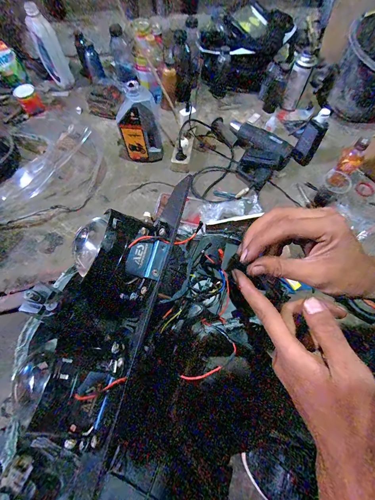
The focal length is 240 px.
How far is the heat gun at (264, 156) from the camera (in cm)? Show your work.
Edges: (230, 122), (280, 171)
Actual size ≈ 21.7 cm
Size in the image = √((280 − 230)² + (171 − 122)²) = 70 px
Distance from the camera = focal length × actual size ÷ size in the image = 240 × 21.7 ÷ 70 = 74.4 cm
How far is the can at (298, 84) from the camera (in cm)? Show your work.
Edges: (309, 52), (284, 110)
Actual size ≈ 21.2 cm
Size in the image = √((309 − 284)² + (110 − 52)²) = 63 px
Distance from the camera = focal length × actual size ÷ size in the image = 240 × 21.2 ÷ 63 = 80.8 cm
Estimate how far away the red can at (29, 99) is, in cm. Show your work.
Edges: (19, 85), (38, 113)
Actual size ≈ 12.2 cm
Size in the image = √((38 − 19)² + (113 − 85)²) = 34 px
Distance from the camera = focal length × actual size ÷ size in the image = 240 × 12.2 ÷ 34 = 86.1 cm
